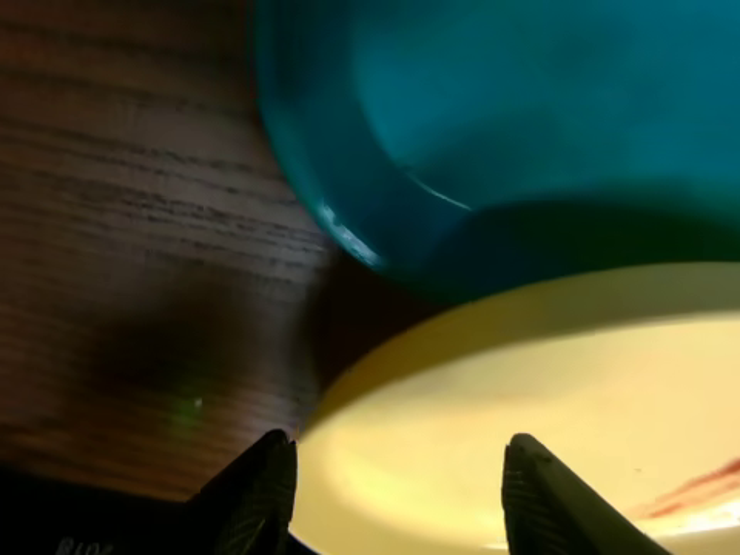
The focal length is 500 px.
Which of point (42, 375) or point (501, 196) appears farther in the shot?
point (42, 375)

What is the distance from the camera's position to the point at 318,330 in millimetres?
136

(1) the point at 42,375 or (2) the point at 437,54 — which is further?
(1) the point at 42,375

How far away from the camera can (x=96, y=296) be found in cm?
13.0

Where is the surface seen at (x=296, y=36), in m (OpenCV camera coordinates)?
(-0.012, -0.041, 0.087)

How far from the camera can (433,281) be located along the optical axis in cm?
11.7

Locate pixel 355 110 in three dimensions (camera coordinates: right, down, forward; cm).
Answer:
(-0.3, -3.2, 9.6)

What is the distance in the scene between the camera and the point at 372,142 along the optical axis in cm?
10.0

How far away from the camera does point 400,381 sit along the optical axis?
9.5cm

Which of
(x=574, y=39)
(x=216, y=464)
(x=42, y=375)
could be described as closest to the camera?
(x=574, y=39)

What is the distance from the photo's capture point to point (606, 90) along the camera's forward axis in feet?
0.306

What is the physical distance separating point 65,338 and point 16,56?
0.243 ft

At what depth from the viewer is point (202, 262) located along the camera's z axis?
123 mm

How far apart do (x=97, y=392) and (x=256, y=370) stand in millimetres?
49

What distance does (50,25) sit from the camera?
0.091 metres

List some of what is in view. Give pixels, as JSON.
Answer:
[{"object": "plate", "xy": [614, 384]}]

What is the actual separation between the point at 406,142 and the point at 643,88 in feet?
0.154

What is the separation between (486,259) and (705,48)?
58 mm
